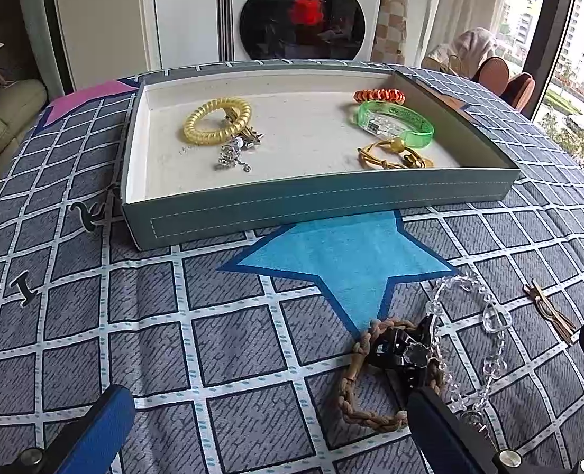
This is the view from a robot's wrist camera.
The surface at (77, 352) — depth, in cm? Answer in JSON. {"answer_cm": 12.8}
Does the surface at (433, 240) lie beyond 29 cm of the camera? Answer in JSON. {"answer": false}
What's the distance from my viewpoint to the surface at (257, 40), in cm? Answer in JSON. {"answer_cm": 110.8}
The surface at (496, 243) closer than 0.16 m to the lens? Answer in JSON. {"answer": false}
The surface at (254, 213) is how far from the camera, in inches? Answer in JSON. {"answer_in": 7.0}
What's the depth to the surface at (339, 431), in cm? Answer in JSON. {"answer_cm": 11.5}
